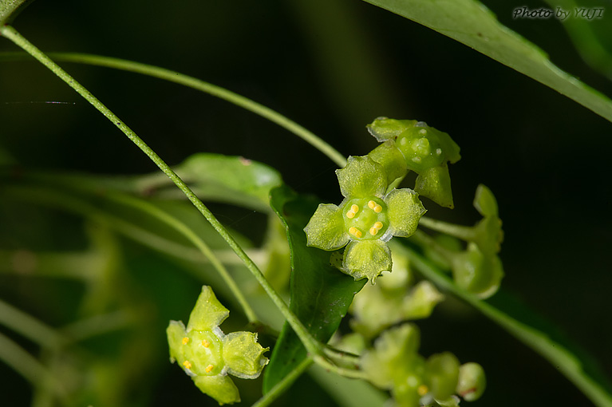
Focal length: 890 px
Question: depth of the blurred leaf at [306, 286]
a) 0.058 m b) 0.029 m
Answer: a)

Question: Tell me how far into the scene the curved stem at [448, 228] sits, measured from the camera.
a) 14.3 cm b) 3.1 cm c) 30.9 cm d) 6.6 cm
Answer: d)

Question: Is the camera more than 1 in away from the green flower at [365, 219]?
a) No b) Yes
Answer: b)

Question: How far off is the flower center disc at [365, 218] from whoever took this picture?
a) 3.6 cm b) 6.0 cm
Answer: b)

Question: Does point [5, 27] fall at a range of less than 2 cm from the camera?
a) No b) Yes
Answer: a)

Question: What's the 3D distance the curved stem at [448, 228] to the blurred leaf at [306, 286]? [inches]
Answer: 0.5 in

